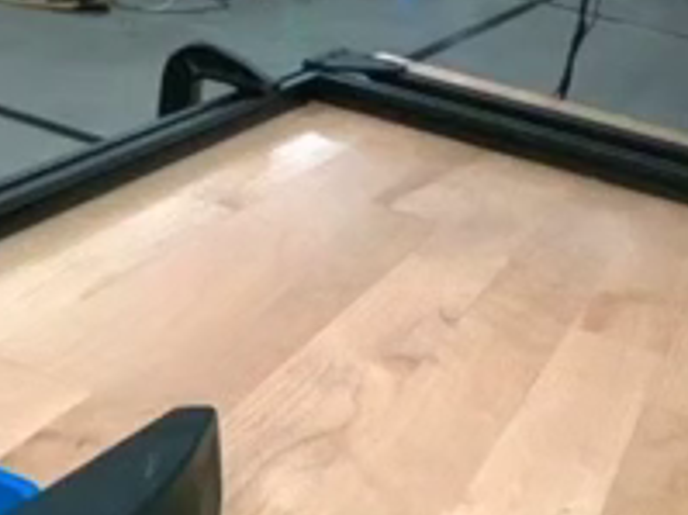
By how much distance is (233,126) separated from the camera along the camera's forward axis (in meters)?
0.712

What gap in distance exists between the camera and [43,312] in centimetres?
47.4

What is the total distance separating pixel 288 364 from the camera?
0.464 metres

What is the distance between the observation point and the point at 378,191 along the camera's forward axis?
26.00 inches

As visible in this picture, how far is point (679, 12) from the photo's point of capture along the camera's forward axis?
16.207ft

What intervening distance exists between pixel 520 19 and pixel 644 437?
14.713 feet

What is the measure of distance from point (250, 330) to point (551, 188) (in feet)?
0.965

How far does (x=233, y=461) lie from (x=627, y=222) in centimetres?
35.9

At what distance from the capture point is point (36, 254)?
52.3 centimetres

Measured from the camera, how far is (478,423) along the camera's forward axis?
1.457 feet

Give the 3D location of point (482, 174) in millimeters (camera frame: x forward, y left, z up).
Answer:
(714, -89, 53)

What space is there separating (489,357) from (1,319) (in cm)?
20.7

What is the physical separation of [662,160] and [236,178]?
29.6 centimetres

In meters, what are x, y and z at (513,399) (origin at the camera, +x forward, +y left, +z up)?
(0.465, -0.071, -0.059)

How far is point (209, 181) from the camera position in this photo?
63.8cm

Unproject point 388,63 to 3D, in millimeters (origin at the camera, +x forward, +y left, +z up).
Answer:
(854, -35, 147)

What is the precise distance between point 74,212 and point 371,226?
157mm

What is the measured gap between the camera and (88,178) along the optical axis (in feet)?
1.932
